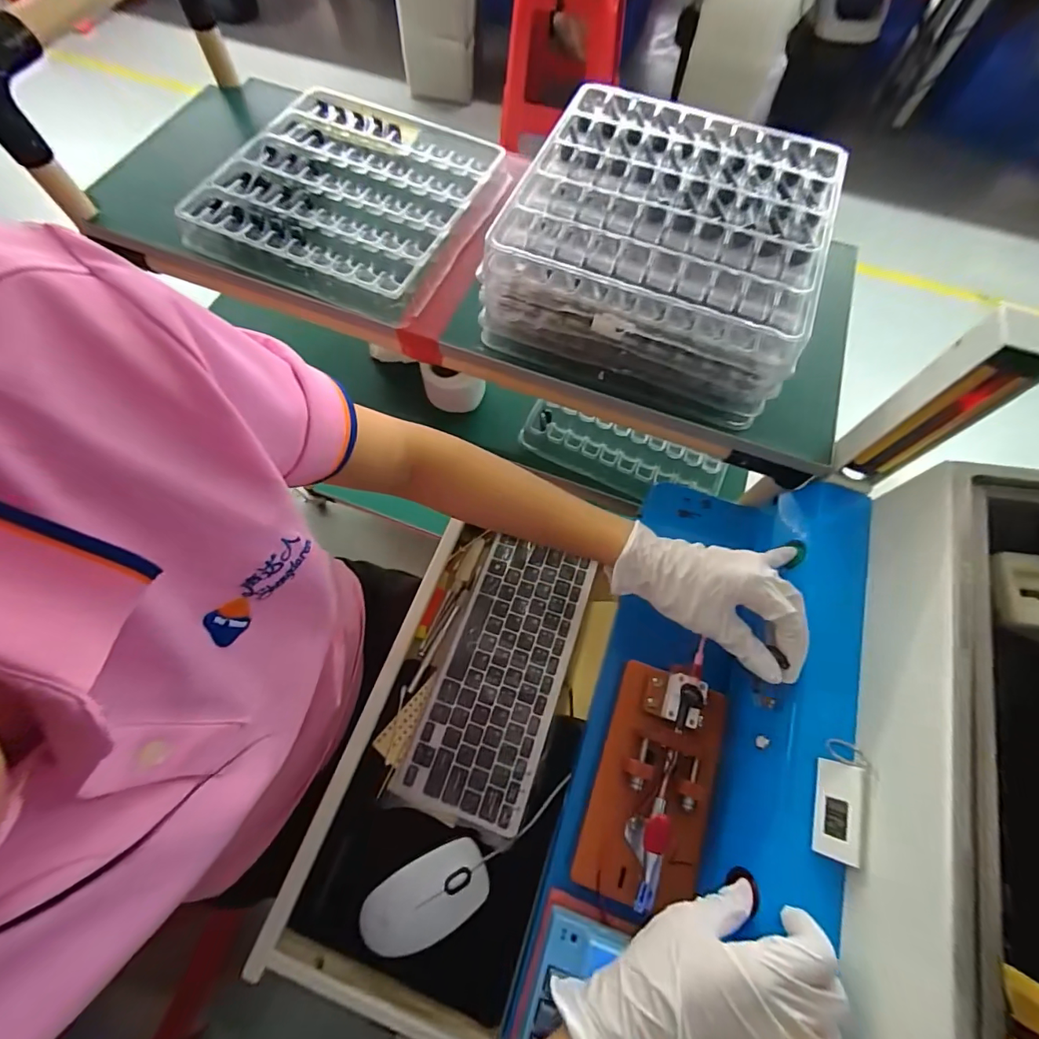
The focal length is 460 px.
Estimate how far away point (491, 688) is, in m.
0.459
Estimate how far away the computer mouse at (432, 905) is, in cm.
37.8
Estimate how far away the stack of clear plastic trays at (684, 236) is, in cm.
41.9
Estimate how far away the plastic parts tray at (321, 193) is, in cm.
48.8
